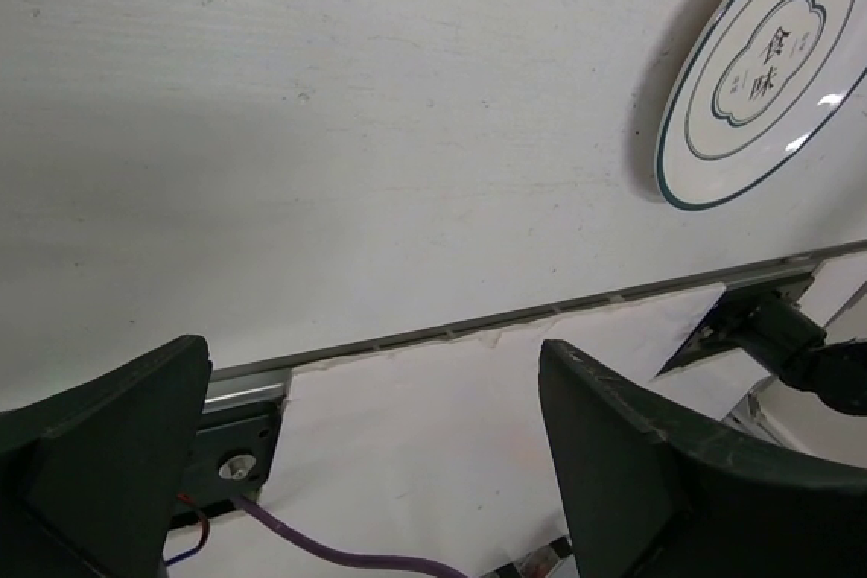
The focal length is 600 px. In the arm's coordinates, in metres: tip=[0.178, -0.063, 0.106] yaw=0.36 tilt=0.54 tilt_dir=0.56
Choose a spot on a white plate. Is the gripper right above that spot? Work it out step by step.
White plate: at (800, 28)
Spot straight below the gripper: (239, 165)
Offset right in the picture ≈ 0.306 m
Offset up in the picture ≈ -0.010 m (measured in the arm's xy plane; from this camera angle, the point appears above the landing spot)
Picture right, in the arm's axes = (cos(yaw), sin(yaw)) = (cos(0.36), sin(0.36)) = (0.936, 0.352)
Picture up, in the arm's axes = (-sin(yaw), cos(yaw)) = (-0.352, 0.936)
Move = offset right * picture right + offset up * picture up = 0.306 * (0.936, 0.352) + (-0.010) * (-0.352, 0.936) = (0.290, 0.098) m
Target = tip + move = (0.178, -0.063) + (0.290, 0.098) = (0.468, 0.035) m
Distance to move = sqrt(0.290^2 + 0.098^2) = 0.306 m
Lined up (within 0.02 m)? 0.306 >= 0.02, so no
